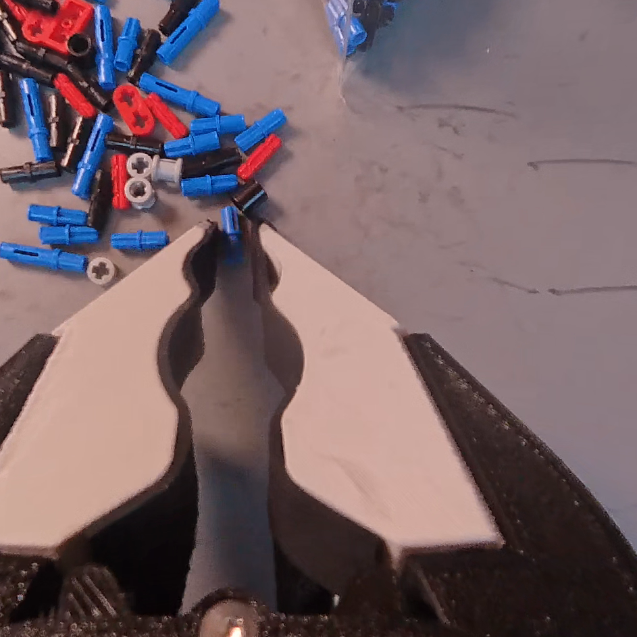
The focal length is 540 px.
The spot at (245,402) appears at a camera distance of 149 millimeters.
The spot at (609,225) appears at a camera distance of 169 millimeters.
The spot at (563,34) appears at a camera distance of 171 millimeters.
The spot at (304,513) appears at a camera distance of 73 millimeters.
The spot at (615,254) appears at a camera distance of 168 millimeters.
The spot at (70,248) appears at a camera distance of 145 millimeters.
